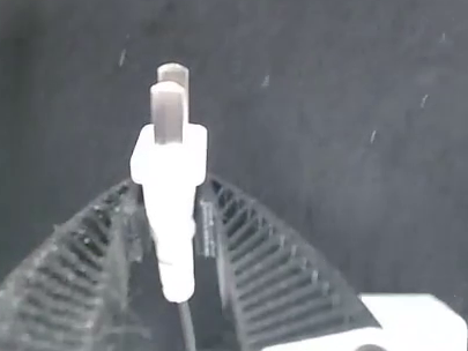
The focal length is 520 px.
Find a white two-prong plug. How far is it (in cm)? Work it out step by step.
Location: (170, 157)
Opposite edges: (132, 179), (198, 185)
Span in the image = √((198 - 132)² + (185 - 179)²) = 66 px
Real span ≈ 1.5 cm
Distance = focal length · real span / span in the image = 520 · 1.5 / 66 = 11.8 cm
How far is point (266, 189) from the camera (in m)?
0.15
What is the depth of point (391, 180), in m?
0.16
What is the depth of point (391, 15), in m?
0.16
